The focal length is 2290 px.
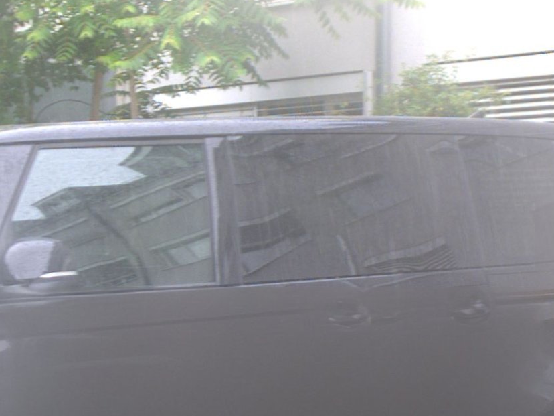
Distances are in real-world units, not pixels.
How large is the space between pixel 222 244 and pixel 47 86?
46.0ft

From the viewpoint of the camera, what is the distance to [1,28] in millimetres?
19872

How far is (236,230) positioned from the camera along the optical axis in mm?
7816

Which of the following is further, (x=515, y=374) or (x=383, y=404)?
(x=515, y=374)

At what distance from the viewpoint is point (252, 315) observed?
774cm

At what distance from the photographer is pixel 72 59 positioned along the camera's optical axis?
2141 centimetres

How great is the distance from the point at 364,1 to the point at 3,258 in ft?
37.6

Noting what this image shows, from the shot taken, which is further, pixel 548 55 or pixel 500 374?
pixel 548 55

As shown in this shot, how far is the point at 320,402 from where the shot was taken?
25.9 feet

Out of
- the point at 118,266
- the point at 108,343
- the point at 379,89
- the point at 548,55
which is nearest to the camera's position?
the point at 108,343

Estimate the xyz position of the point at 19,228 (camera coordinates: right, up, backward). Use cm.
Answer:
(-83, -6, -739)

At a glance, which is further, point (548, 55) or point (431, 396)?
point (548, 55)

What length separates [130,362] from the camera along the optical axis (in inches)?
295

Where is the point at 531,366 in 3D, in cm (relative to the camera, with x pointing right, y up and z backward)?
(92, -57, -833)

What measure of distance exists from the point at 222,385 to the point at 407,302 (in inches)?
32.3

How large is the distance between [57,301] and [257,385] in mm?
853

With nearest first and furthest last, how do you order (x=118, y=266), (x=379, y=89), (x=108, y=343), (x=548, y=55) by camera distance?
(x=108, y=343) → (x=118, y=266) → (x=548, y=55) → (x=379, y=89)

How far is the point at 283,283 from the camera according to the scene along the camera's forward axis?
781 cm

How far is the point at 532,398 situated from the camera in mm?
8284

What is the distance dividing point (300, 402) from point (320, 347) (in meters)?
0.20

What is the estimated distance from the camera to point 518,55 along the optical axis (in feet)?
67.7

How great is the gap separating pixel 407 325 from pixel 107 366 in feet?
3.93

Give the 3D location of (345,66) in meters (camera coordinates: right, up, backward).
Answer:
(0.68, 1.40, -23.01)
